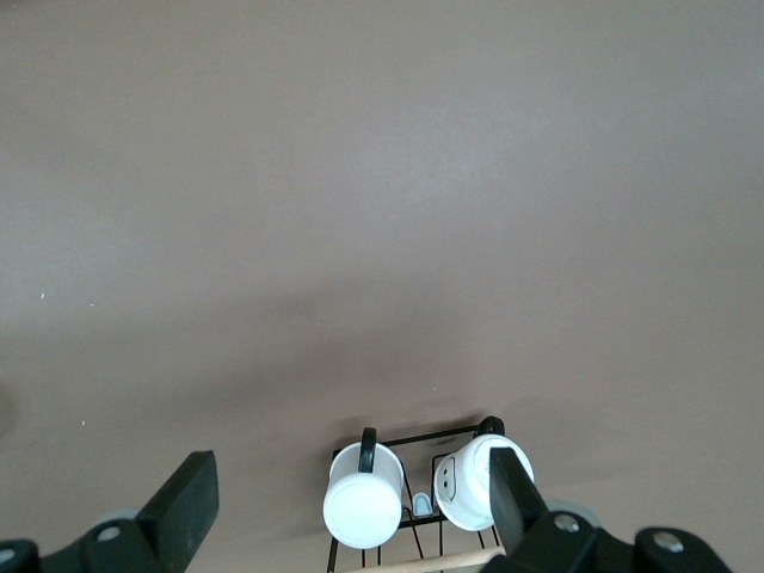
Distance from the jaw tips to the cup at (x=362, y=501) along the approach axis?

About 12.4 in along the axis.

wrist camera: gripper needs up or down to point at the cup at (x=362, y=501)?

Shift down, then it points at the cup at (x=362, y=501).

